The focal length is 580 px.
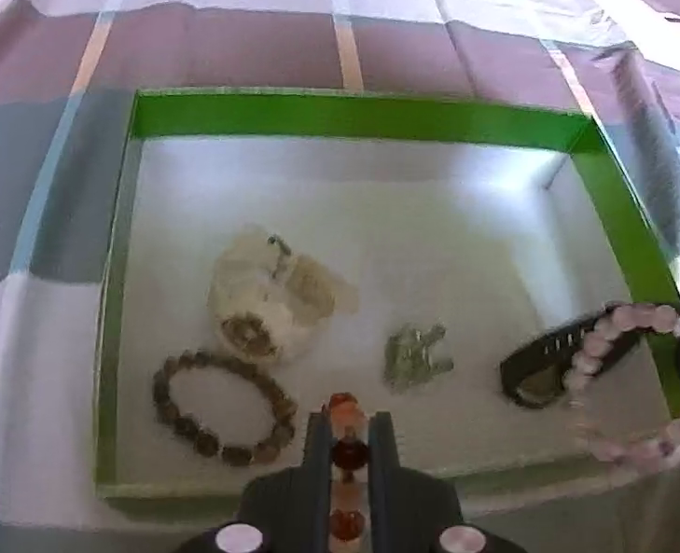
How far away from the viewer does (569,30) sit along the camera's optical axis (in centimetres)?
52.2

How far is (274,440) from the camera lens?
0.854 feet

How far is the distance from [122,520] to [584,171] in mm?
327

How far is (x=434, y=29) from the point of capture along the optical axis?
1.558 ft

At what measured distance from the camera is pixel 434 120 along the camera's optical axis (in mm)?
317

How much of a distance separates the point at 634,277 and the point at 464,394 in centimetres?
11.7

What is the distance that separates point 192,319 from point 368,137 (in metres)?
0.141

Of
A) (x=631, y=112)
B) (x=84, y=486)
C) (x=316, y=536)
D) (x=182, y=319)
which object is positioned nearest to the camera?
(x=316, y=536)

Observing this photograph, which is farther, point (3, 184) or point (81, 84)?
point (81, 84)

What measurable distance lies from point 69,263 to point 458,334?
218 mm

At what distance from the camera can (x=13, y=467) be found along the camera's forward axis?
0.750 feet

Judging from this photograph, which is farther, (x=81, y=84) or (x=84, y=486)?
(x=81, y=84)

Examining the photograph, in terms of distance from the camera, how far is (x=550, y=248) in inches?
13.90

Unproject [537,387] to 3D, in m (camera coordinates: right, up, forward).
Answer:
(0.106, -0.059, 0.292)

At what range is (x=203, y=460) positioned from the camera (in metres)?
0.250

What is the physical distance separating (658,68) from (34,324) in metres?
0.609

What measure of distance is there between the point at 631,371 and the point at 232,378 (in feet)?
0.698

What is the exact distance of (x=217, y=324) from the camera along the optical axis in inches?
10.43

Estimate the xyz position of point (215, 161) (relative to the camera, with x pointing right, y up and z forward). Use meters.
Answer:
(-0.072, 0.066, 0.322)

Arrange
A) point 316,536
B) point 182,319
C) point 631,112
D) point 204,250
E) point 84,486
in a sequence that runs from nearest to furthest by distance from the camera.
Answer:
1. point 316,536
2. point 84,486
3. point 182,319
4. point 204,250
5. point 631,112

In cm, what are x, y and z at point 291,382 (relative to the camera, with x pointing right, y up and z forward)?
(-2.4, -5.2, 27.9)

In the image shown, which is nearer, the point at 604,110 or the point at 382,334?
the point at 382,334

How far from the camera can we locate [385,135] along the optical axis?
0.322 m
